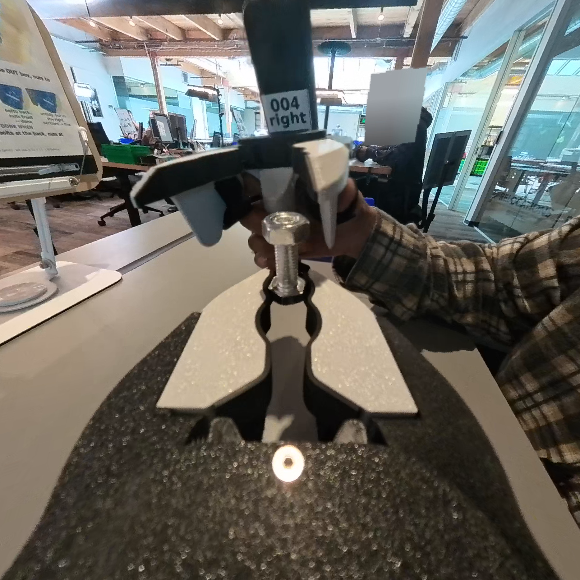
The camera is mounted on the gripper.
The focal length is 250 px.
Of the surface at <337, 7> and the surface at <439, 340>, which lies nearer to the camera? Answer: The surface at <439, 340>.
Of the surface at <359, 397> and the surface at <284, 142>, which lies nearer to the camera? Answer: The surface at <359, 397>.
Of the surface at <501, 207> and the surface at <530, 534>, which lies nearer to the camera? Answer: The surface at <530, 534>.
Quick one: depth of the surface at <256, 268>? Answer: The camera is 510 mm from the surface at <256, 268>.
Please determine how far apart the surface at <359, 397> and the surface at <439, 340> are. Answer: approx 332 mm
how far apart the surface at <284, 142> and the surface at <337, 7> Answer: I'd say 4502 mm.
Can you measure the surface at <256, 268> to the surface at <501, 207>? Answer: It comes to 3928 mm.
